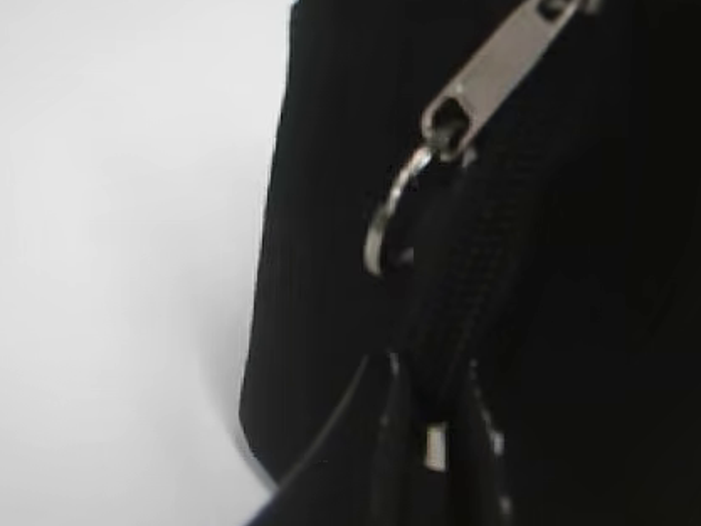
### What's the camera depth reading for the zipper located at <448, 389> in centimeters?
10.6

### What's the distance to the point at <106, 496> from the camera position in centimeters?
24.4

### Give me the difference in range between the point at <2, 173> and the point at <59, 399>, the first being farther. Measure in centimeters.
6.2

